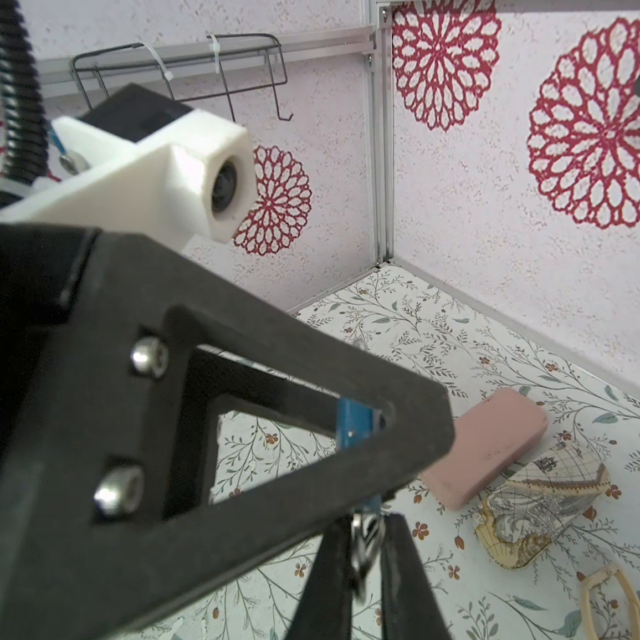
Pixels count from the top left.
Hey, is the key at (x=359, y=562) within 3.5 centimeters of your fingertips right now?
=> yes
